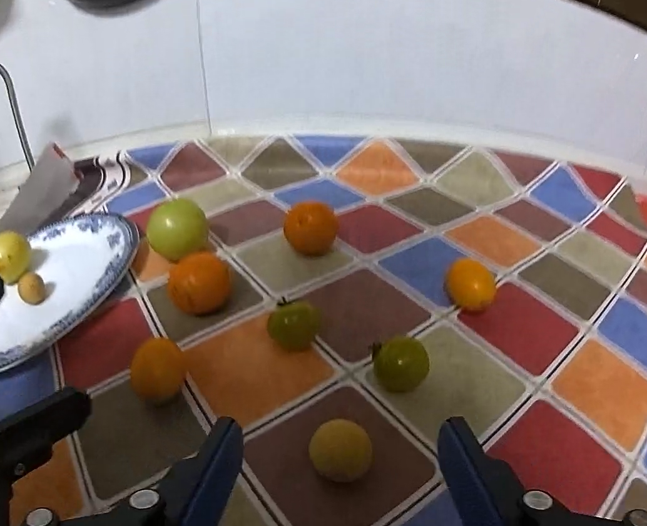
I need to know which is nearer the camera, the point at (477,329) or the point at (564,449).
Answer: point at (564,449)
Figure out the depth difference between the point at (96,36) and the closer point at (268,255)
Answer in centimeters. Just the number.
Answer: 6.9
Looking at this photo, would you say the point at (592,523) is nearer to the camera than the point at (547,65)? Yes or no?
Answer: yes
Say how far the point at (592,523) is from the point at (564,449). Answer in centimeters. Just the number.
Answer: 12.4
